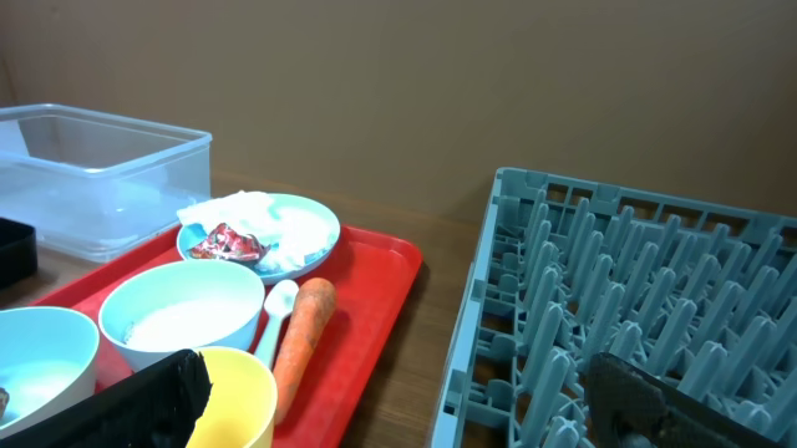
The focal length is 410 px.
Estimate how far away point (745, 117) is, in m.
0.470
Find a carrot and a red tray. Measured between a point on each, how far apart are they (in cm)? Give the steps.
Carrot: pixel (314, 305), depth ≈ 35.1 cm
Red tray: pixel (371, 265), depth ≈ 48.3 cm
Gap in the image plane ≈ 4.7 cm
Depth gap = 48.3 − 35.1 = 13.2 cm
Total distance = √(gap in the image plane² + depth gap²) = √(4.7² + 13.2²) = 14.0 cm
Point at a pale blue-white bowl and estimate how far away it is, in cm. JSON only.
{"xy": [47, 334], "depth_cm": 29.5}
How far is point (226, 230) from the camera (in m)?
0.418
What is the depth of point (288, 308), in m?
0.373
